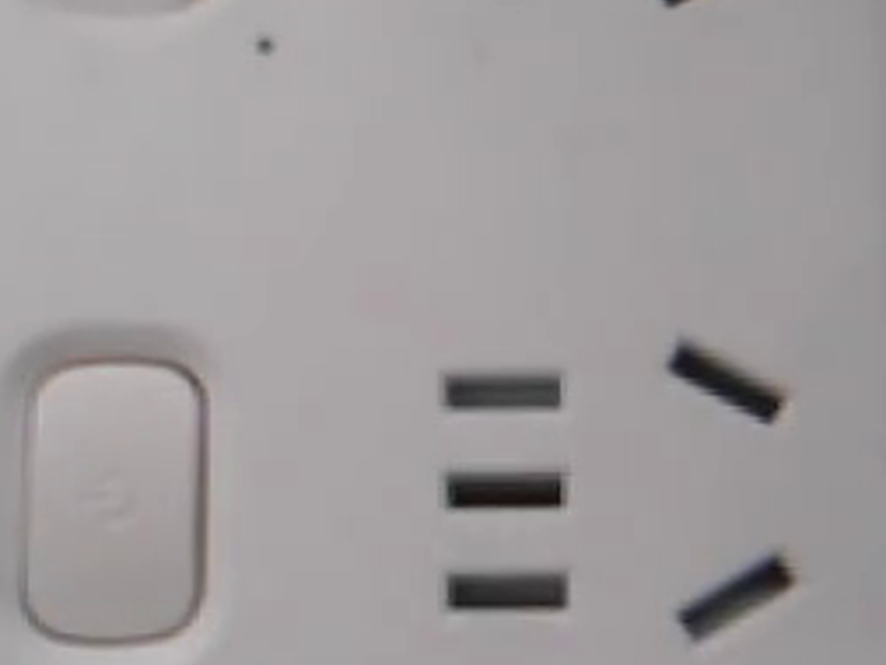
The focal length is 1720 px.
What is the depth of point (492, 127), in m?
0.114
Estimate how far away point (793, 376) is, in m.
0.110
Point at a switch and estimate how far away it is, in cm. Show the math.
Location: (117, 428)
Edge pixels: (115, 362), (115, 642)
Size in pixels = 642 - 362 = 280 px
Physical size ≈ 1.8 cm
Distance from the camera = focal length * physical size / size in pixels = 1720 * 1.8 / 280 = 11.1 cm
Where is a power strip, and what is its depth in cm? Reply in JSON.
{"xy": [421, 614], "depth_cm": 10.6}
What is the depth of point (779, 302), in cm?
11.1
